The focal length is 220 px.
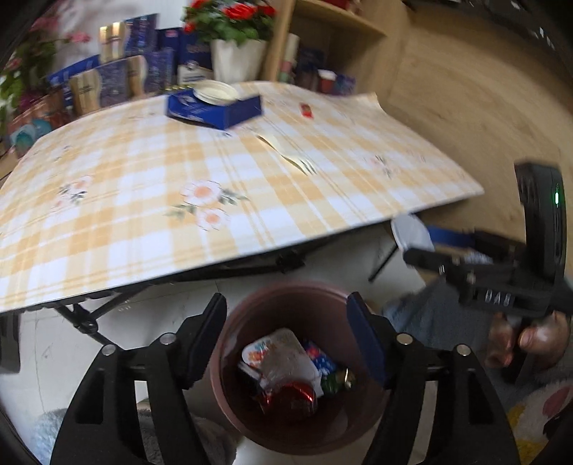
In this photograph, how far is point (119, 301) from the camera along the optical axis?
9.72 inches

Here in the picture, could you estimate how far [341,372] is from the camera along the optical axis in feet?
1.14

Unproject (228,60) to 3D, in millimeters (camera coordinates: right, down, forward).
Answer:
(-166, -520, 475)

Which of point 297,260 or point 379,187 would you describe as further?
point 297,260

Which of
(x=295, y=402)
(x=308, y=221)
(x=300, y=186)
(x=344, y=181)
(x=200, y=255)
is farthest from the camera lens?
(x=295, y=402)

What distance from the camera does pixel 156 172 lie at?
0.680 ft

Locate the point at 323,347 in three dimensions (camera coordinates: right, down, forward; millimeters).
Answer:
(80, 226, 407)

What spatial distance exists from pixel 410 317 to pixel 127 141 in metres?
0.56

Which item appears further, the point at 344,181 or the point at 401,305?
the point at 401,305

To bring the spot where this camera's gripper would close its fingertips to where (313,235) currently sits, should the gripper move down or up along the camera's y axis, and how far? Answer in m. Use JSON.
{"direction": "up", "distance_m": 0.036}

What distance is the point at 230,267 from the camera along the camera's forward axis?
0.539 ft

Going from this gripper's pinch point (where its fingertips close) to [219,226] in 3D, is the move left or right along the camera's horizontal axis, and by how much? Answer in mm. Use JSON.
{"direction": "left", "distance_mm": 53}

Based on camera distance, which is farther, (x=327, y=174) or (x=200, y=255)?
(x=327, y=174)

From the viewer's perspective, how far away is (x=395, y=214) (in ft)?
0.77

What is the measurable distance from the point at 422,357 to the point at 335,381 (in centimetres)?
36.0

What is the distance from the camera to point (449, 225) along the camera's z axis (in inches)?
26.62

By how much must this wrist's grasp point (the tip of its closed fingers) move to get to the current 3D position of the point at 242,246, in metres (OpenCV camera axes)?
(-0.032, -0.028, 0.035)

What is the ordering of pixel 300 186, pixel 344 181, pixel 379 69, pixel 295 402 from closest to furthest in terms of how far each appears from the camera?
pixel 300 186 → pixel 344 181 → pixel 295 402 → pixel 379 69

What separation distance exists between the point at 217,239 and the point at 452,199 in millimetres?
399

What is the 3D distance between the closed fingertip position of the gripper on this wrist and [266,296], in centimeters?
19.4

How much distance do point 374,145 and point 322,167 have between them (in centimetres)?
19.2

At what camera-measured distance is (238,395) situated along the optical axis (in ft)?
0.96

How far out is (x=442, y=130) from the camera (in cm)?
58.2

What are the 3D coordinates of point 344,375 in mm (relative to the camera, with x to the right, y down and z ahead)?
(110, 255, 341)

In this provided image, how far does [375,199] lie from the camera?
0.24 meters

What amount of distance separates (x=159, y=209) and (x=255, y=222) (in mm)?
89

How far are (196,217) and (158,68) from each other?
0.76m
